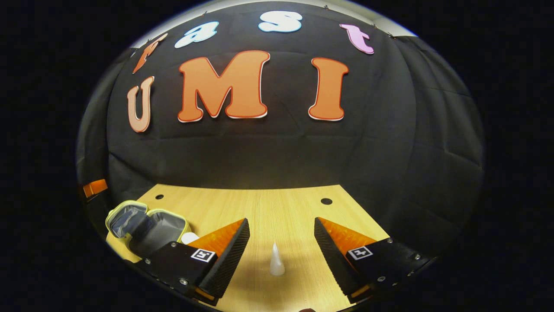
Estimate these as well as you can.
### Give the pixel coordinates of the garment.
No garment in view

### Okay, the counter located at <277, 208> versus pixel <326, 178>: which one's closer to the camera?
The counter located at <277, 208>

